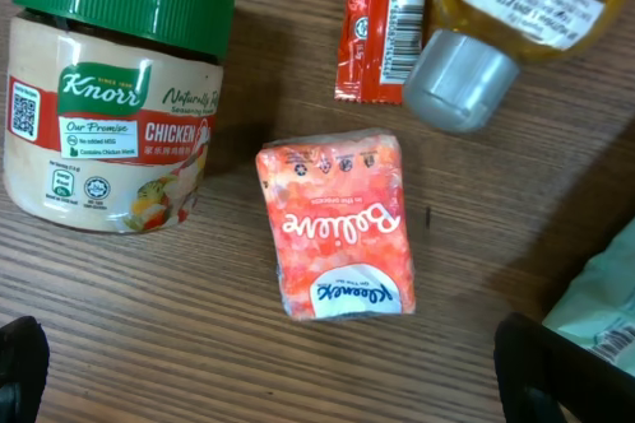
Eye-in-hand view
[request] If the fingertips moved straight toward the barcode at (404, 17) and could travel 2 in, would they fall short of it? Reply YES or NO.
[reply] YES
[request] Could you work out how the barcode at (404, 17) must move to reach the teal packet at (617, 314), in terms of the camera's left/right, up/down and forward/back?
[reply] 3.3 in to the right / 4.4 in down / 0.1 in forward
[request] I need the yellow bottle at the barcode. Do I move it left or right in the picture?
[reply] left
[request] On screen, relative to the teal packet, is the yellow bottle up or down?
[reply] up
